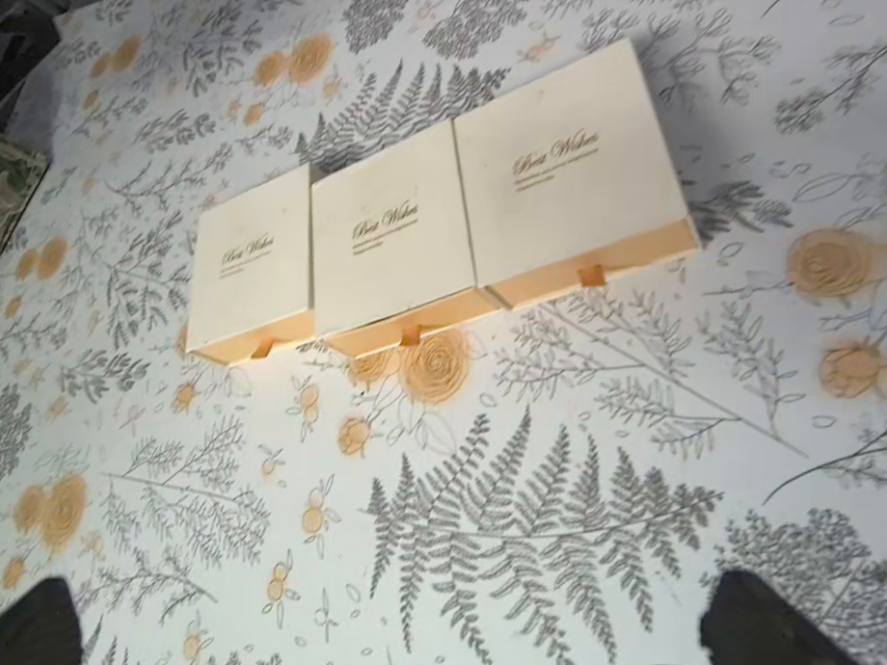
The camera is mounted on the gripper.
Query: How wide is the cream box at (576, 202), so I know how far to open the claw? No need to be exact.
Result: ~9 cm
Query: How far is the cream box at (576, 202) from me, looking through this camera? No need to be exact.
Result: ~28 cm
